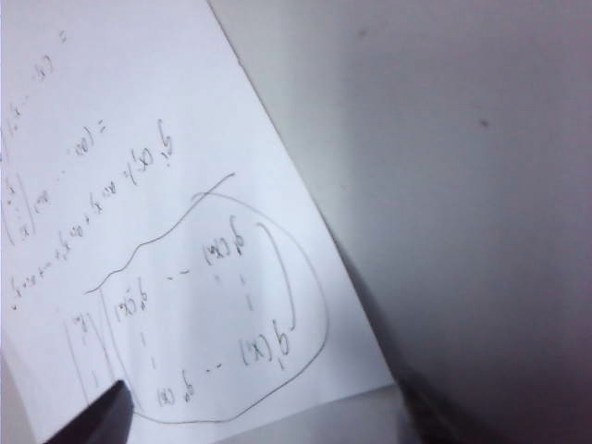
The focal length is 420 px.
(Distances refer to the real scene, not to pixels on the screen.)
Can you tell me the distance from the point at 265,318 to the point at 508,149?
0.250 ft

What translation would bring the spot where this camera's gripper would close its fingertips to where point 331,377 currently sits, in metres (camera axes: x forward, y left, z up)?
(0.015, -0.017, -0.004)

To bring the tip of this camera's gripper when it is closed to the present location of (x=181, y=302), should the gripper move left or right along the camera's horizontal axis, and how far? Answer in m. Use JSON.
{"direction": "left", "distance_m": 0.031}

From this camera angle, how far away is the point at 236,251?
12.4cm

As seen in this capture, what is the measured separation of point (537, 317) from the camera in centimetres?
8.3

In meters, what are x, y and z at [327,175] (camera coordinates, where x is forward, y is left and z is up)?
(0.105, -0.007, 0.011)

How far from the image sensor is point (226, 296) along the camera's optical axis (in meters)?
0.129

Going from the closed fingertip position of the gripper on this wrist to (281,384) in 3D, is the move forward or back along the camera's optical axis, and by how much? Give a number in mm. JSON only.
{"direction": "forward", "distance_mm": 24}

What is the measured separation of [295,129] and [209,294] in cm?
5.9

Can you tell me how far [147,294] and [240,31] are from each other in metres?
0.093

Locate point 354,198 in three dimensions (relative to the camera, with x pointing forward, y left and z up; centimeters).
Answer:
(10.2, -1.3, 0.5)

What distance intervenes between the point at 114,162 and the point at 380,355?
0.114 meters

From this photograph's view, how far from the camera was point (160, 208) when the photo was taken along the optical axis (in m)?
0.141

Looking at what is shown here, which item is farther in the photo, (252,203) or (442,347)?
(252,203)

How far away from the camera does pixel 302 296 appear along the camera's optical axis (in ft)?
0.371

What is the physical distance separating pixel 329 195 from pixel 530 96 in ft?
0.156

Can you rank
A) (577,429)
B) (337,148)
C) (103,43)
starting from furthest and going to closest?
1. (103,43)
2. (337,148)
3. (577,429)

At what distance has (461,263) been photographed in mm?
90

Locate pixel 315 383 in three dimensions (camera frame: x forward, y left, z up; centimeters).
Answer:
(11.4, -0.4, -4.4)

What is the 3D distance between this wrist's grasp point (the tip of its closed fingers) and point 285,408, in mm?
30

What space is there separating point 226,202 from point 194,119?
2.7cm

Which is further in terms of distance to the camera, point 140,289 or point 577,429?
point 140,289

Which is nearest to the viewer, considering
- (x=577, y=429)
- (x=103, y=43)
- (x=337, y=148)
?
(x=577, y=429)

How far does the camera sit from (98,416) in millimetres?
80

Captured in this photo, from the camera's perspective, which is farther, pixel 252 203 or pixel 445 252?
pixel 252 203

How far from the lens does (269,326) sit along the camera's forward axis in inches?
4.74

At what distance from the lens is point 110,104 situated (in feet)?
0.494
